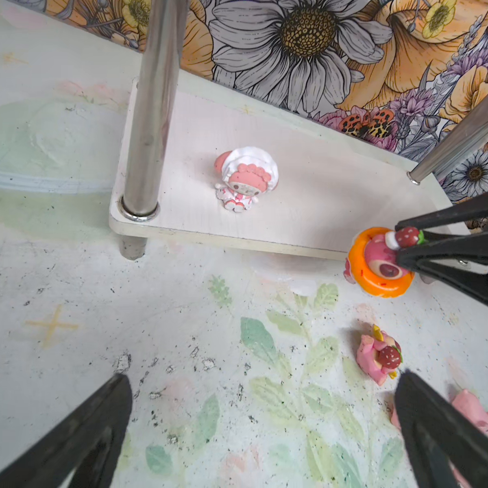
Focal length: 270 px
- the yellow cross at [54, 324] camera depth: 0.212 m
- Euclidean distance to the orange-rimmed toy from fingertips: 0.150 m
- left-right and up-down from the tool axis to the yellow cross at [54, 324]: left: 0.161 m and down: 0.066 m
